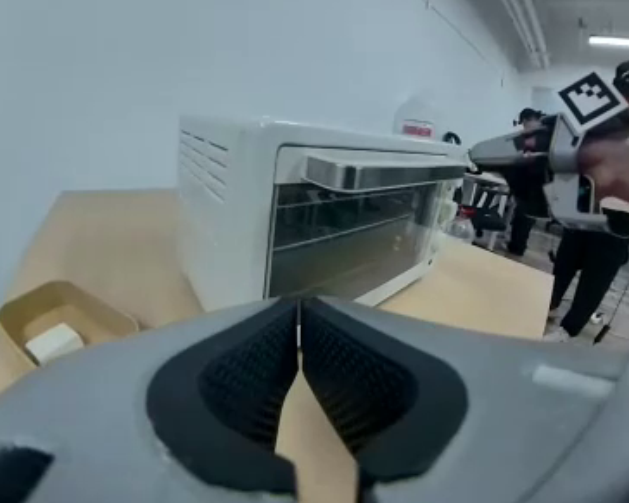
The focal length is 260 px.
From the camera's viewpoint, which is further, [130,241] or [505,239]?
[505,239]

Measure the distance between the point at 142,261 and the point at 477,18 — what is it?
144.82 inches

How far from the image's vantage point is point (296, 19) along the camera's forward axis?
887mm

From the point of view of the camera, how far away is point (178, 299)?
0.379 m

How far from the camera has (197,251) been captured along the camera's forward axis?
0.324 metres

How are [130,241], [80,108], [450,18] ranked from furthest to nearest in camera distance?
[450,18], [80,108], [130,241]

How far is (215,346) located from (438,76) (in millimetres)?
2492

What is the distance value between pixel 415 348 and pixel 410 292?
17.44 inches

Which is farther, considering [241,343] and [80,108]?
[80,108]

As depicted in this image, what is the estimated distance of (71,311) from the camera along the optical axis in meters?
0.276

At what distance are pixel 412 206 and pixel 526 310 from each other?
0.321 meters

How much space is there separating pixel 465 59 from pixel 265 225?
303.4 centimetres

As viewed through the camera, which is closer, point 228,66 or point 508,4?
point 228,66

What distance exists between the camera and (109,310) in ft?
0.887

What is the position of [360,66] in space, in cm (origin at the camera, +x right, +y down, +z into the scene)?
(28.5, -104.2, 123.4)

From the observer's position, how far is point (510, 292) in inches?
20.24

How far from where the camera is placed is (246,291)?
235 mm

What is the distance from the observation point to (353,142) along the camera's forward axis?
227mm

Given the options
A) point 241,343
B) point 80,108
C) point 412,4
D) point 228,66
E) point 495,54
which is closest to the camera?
point 241,343

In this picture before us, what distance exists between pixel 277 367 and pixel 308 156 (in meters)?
0.155

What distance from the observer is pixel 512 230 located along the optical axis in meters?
2.456

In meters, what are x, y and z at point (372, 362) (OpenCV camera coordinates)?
(0.018, 0.035, 0.082)

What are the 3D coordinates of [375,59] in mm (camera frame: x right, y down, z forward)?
(402, -1144, 1285)
